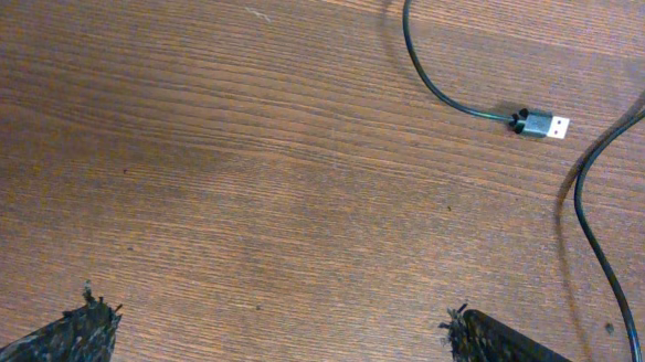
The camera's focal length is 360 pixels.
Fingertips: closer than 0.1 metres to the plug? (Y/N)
N
